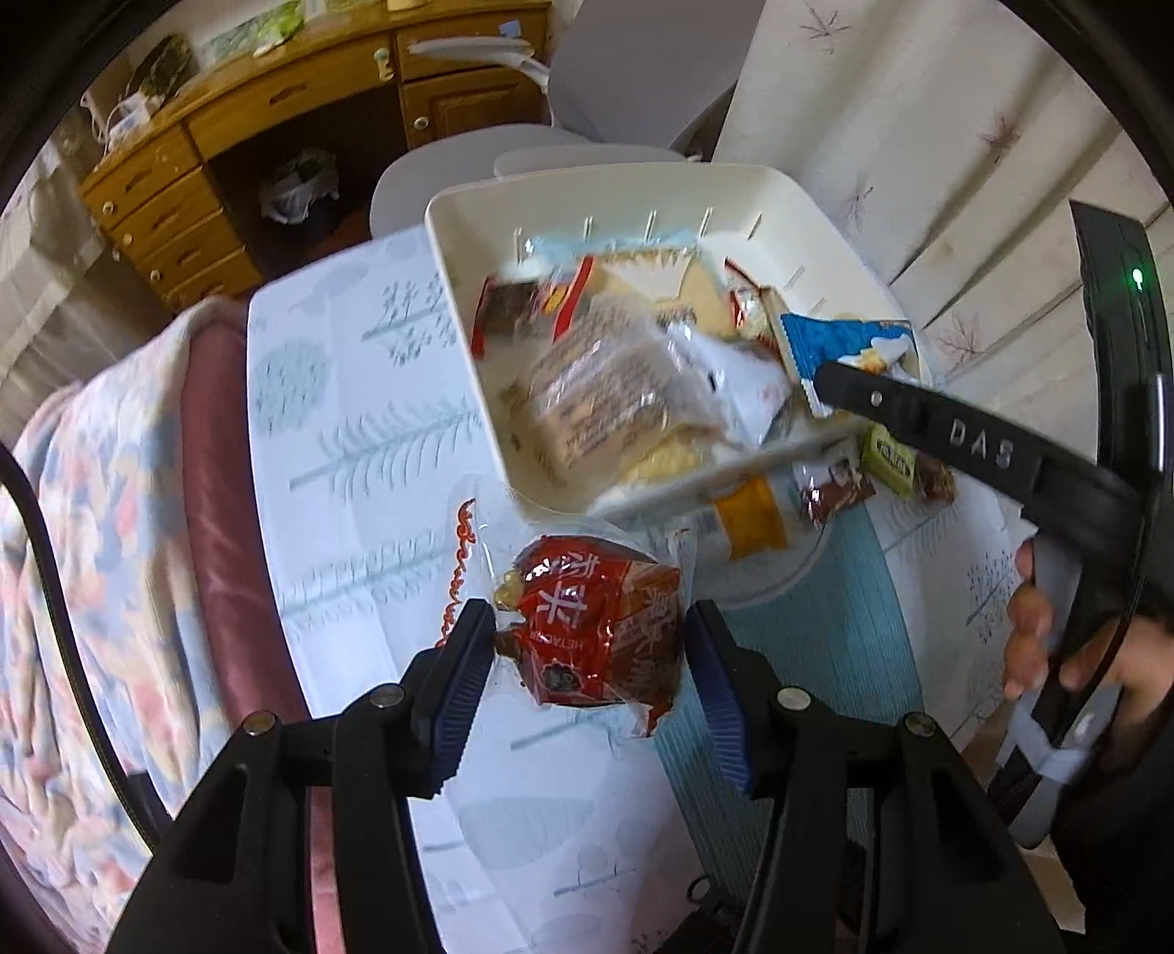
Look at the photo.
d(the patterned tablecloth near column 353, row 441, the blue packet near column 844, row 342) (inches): 12.1
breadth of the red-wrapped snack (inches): 1.6
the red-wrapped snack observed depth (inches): 4.0
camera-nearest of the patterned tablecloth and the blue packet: blue packet
